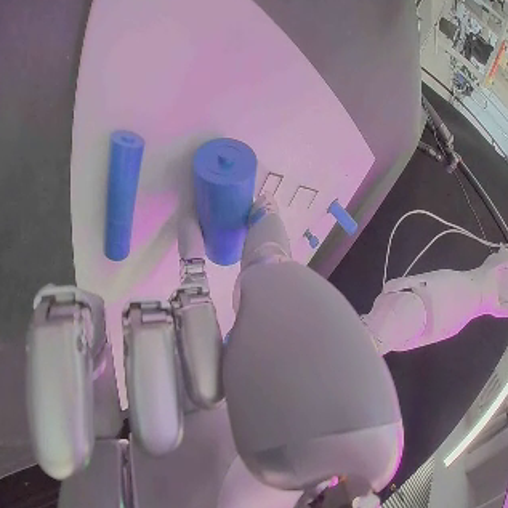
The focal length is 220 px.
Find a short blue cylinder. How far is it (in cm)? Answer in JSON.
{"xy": [127, 149], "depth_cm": 7.6}
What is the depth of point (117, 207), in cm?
9.0
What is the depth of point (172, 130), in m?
0.09
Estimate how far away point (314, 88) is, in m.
0.13
